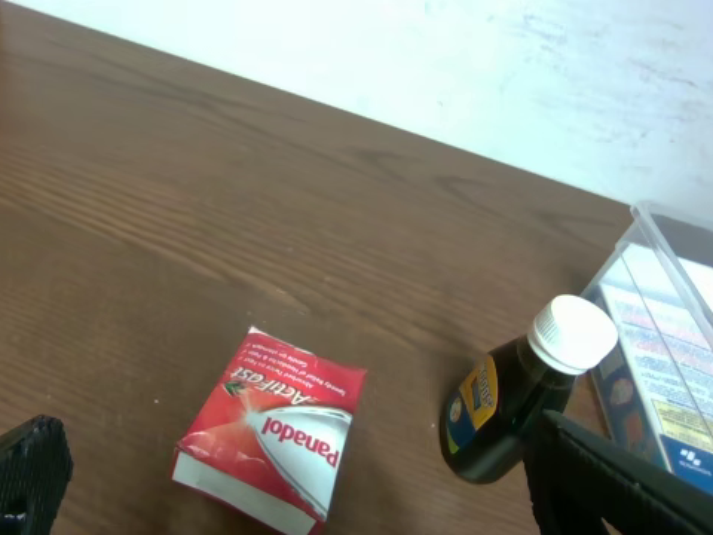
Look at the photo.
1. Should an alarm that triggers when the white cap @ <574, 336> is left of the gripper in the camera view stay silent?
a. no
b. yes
b
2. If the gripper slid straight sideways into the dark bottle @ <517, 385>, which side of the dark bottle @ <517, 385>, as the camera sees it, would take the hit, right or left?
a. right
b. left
b
